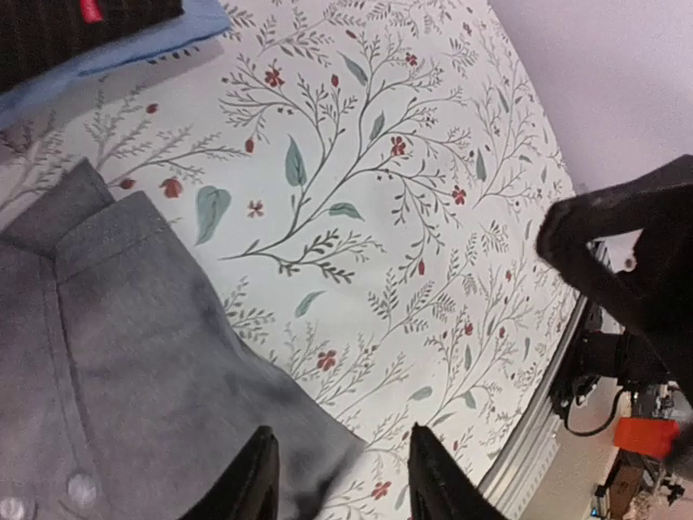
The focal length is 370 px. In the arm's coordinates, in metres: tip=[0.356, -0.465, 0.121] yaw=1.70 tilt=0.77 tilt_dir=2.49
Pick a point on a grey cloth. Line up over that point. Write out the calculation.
Grey cloth: at (133, 392)
Where the gripper would land: (224, 362)
Offset right in the picture ≈ -0.051 m
Offset up in the picture ≈ -0.015 m
Picture right, in the arm's axes = (cos(yaw), sin(yaw)) = (cos(1.70), sin(1.70)) = (-0.129, 0.992)
Picture up, in the arm's axes = (-sin(yaw), cos(yaw)) = (-0.992, -0.129)
Move = offset right · picture right + offset up · picture up = -0.051 · (-0.129, 0.992) + (-0.015) · (-0.992, -0.129) = (0.021, -0.049) m
Target = tip + move = (0.356, -0.465) + (0.021, -0.049) = (0.377, -0.514) m
Length of the move = √(0.021² + (-0.049)²) = 0.053 m
Lined up before the move (within 0.02 m)? 0.053 ≥ 0.02, so no
